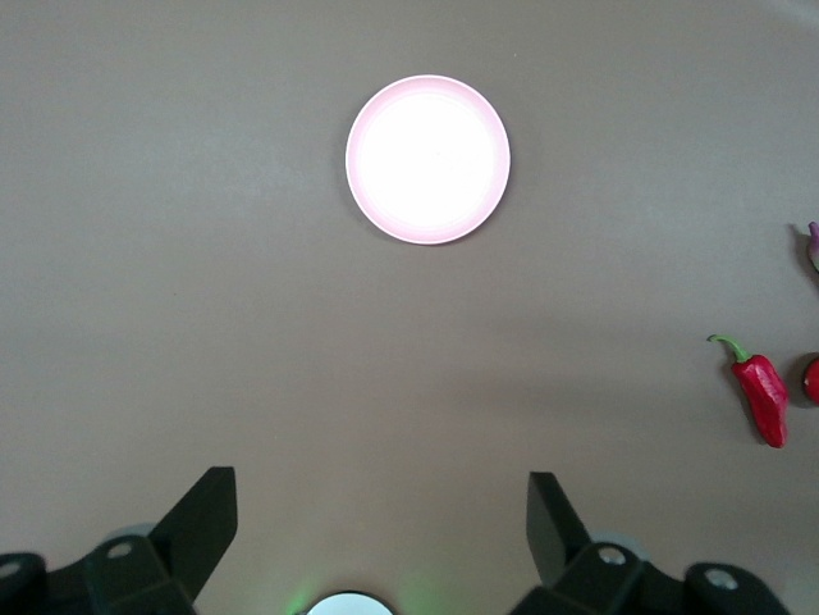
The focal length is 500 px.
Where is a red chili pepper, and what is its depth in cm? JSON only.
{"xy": [765, 391], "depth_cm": 63.0}
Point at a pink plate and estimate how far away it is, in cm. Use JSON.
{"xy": [428, 146], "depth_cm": 61.1}
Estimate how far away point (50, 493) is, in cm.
67.9
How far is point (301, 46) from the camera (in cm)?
60.3
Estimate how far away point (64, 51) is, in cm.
60.2
